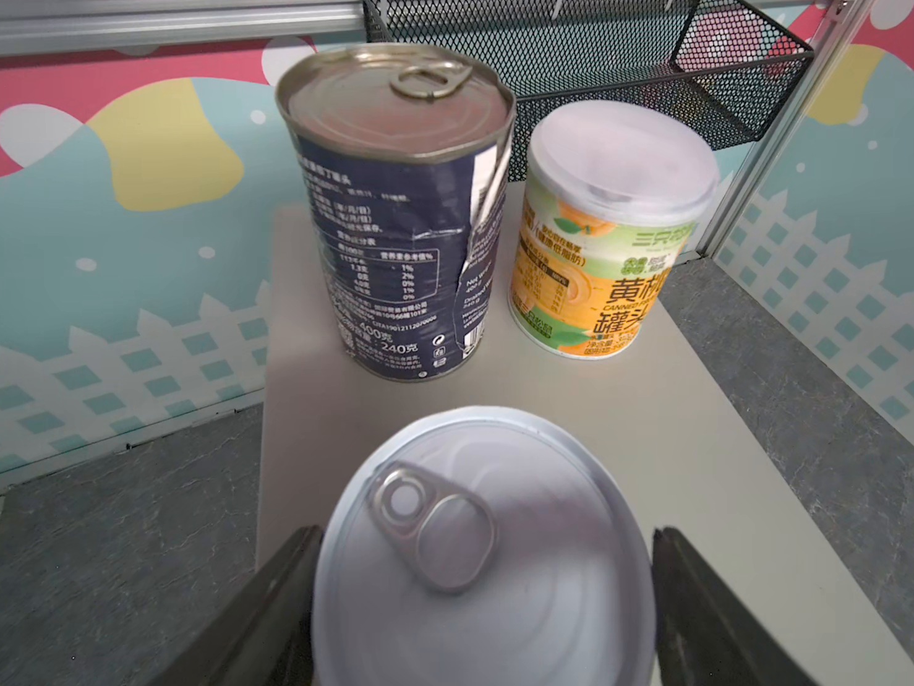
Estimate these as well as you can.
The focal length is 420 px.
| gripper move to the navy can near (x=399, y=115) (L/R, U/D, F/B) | 3cm left, then 8cm up, then 8cm forward |
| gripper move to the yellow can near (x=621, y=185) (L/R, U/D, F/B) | 5cm right, then 6cm up, then 9cm forward |
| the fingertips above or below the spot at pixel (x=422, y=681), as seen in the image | above |
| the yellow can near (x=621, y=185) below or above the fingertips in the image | above |
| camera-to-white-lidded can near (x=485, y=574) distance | 9cm |
